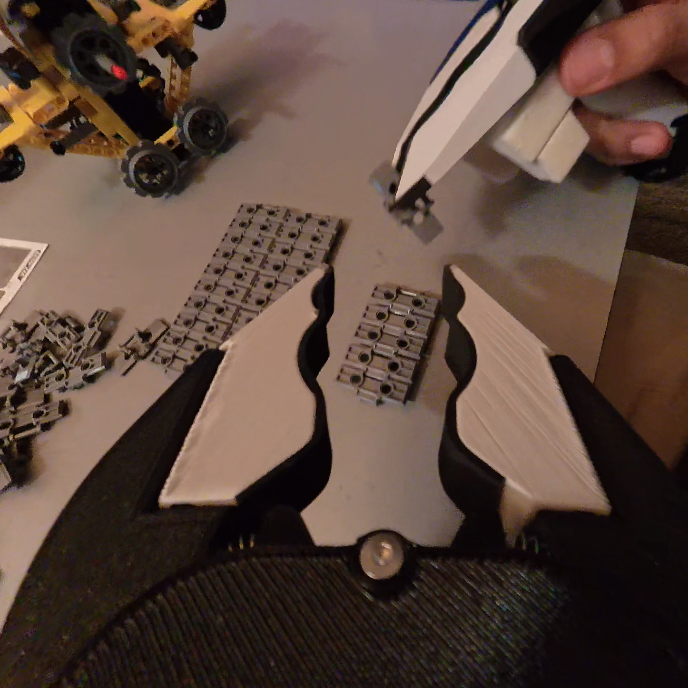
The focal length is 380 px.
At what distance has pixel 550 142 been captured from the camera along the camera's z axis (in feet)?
0.450

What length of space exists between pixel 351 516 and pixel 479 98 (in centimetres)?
17.6

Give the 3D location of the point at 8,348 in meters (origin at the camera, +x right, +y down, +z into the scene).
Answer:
(-0.213, 0.000, 0.279)

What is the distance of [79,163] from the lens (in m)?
0.347

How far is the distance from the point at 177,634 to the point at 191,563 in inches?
0.42

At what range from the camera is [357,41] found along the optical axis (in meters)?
0.308

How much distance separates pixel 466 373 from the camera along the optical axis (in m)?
0.094

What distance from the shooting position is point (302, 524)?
0.205ft

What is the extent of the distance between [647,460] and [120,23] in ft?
1.161

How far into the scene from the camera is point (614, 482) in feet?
0.205

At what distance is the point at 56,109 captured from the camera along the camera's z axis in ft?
0.829

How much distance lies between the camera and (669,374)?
23.7 cm

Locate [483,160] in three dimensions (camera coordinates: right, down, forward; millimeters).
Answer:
(90, -118, 226)

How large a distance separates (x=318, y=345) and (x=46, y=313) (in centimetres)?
25.1

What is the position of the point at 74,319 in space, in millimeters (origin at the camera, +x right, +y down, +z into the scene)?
(-174, -19, 277)

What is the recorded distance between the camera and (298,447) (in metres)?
0.074

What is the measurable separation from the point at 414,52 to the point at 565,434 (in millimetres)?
329
